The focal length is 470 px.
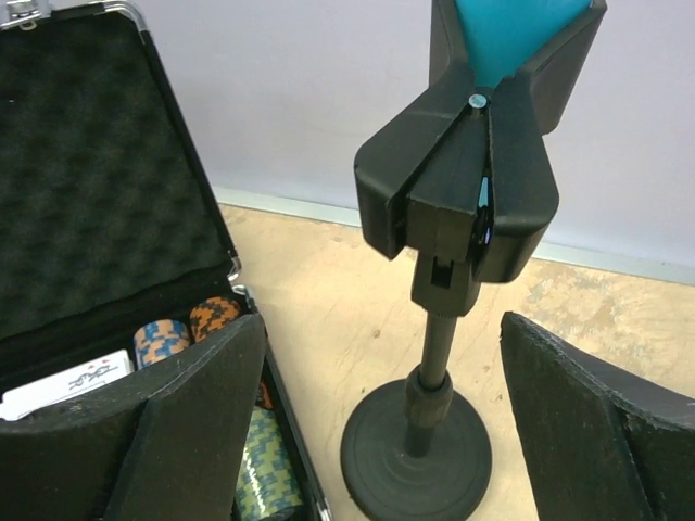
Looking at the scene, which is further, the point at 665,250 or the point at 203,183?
the point at 665,250

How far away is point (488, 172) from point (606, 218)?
388mm

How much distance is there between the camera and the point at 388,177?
3.70 inches

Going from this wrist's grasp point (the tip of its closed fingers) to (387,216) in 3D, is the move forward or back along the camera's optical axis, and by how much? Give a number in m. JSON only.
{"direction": "back", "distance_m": 0.051}

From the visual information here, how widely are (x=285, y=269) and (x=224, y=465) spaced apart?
0.34m

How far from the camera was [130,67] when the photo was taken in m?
0.31

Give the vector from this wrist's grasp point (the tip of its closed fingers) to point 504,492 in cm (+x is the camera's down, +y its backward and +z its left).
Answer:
(13.6, -17.5, -10.1)

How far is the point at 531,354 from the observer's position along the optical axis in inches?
4.53

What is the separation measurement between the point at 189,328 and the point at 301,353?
0.298ft

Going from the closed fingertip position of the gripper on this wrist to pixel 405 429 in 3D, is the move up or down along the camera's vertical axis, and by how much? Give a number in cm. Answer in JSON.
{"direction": "down", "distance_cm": 9.4}

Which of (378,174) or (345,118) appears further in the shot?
(345,118)

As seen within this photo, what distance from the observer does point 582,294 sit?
411 mm

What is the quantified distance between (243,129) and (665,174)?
376 mm

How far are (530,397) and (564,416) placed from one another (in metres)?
0.02

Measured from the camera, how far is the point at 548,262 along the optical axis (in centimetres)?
43.4

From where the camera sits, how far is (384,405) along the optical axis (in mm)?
351

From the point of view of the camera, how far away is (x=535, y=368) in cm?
11.1

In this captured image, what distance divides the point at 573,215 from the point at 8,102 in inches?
17.37

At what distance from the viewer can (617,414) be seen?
7.3 cm

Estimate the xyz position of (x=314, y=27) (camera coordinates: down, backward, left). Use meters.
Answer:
(-0.175, -0.358, 0.024)

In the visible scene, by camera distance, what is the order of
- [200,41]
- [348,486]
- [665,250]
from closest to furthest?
[348,486]
[200,41]
[665,250]

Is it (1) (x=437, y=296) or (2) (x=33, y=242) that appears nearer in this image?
(1) (x=437, y=296)

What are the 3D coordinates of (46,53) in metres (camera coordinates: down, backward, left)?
(-0.123, -0.293, 0.178)

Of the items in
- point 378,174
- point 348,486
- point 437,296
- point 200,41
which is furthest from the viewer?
point 200,41

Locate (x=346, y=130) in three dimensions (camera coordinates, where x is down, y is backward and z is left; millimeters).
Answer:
(-117, -427, 0)

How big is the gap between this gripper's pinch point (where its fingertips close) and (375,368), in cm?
24.5

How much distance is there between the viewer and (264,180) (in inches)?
20.18
